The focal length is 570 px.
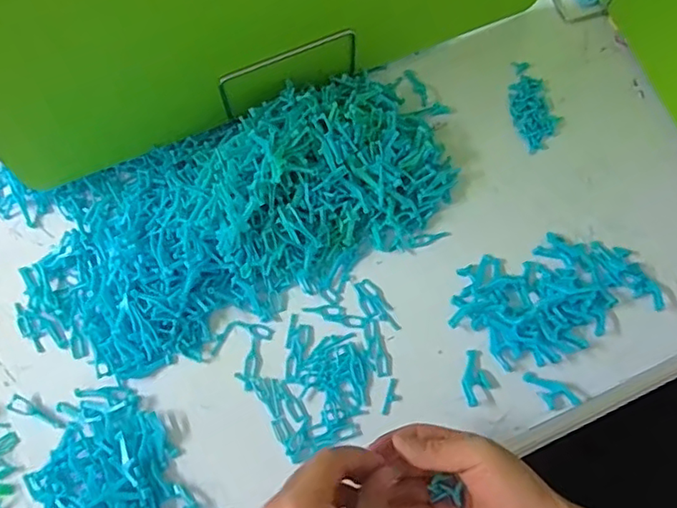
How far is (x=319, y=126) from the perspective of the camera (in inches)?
21.67

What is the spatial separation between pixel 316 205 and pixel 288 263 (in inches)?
2.45

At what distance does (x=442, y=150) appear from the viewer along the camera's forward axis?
60.2cm

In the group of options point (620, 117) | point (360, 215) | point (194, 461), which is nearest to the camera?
point (194, 461)

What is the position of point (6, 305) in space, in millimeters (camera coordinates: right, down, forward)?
(-322, 50, 555)

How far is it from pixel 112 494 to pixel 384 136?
400mm

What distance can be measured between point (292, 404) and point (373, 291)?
131 millimetres

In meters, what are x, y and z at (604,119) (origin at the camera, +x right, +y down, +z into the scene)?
(0.289, -0.146, 0.624)

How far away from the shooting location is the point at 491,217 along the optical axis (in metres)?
0.588

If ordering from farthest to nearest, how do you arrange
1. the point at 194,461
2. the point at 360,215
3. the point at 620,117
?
the point at 620,117, the point at 360,215, the point at 194,461

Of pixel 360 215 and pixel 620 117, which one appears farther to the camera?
pixel 620 117

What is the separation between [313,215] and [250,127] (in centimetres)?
10.6

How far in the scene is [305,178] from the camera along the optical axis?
0.548m

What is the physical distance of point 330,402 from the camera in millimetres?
518

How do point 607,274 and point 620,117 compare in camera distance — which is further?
point 620,117

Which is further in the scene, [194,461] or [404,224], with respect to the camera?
[404,224]

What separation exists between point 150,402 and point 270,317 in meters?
0.132

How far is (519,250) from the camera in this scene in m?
0.576

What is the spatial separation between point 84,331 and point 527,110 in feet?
1.677

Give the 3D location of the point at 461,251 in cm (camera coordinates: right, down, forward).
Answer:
(12.3, -0.3, 57.3)

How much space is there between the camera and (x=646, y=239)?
22.49 inches

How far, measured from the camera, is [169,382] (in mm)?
528

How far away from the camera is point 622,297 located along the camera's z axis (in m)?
0.549
